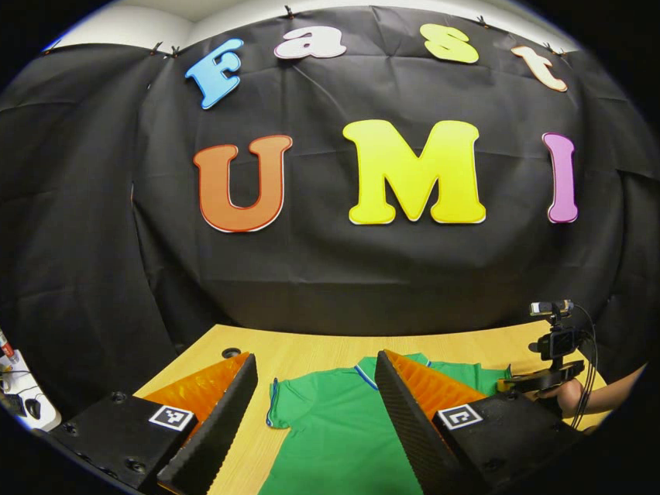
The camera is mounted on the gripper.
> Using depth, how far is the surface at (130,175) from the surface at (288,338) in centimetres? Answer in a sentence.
Between the surface at (130,175) and the surface at (288,338), the distance is 78 cm.
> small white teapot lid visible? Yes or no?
No.
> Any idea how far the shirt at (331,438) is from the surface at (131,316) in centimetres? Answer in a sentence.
In the real scene, the shirt at (331,438) and the surface at (131,316) are separated by 69 cm, point to point.
